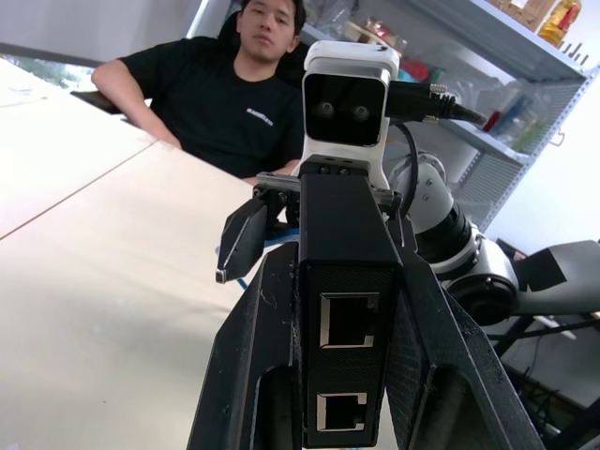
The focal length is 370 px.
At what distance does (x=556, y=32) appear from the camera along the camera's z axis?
45.37 inches

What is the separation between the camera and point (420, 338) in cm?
6.1

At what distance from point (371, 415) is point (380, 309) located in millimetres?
29

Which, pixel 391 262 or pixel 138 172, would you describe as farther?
pixel 138 172

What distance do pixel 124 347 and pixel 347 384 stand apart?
0.214m

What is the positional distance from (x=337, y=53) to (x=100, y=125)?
561mm

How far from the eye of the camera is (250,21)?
943 mm

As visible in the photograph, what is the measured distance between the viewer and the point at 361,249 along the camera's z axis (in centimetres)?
7.6

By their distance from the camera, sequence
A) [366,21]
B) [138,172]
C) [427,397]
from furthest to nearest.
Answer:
1. [366,21]
2. [138,172]
3. [427,397]

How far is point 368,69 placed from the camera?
0.164 m

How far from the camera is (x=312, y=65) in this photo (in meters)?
0.165

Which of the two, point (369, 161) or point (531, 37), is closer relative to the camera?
point (369, 161)

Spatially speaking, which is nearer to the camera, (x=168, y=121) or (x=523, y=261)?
(x=523, y=261)

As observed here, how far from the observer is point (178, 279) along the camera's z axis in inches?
13.32

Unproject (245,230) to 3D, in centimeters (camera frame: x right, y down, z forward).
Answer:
(-2.5, 0.2, 16.6)

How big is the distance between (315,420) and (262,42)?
1.022 metres

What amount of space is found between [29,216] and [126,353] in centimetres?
16.9

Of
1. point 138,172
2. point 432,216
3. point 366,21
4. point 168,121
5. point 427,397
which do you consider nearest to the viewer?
point 427,397

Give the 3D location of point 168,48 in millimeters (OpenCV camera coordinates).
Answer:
(-353, -479, 984)

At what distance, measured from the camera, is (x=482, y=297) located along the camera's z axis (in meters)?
0.314

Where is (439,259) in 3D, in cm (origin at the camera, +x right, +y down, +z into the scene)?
(11.7, 2.8, 31.2)

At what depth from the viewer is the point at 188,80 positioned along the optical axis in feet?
3.189
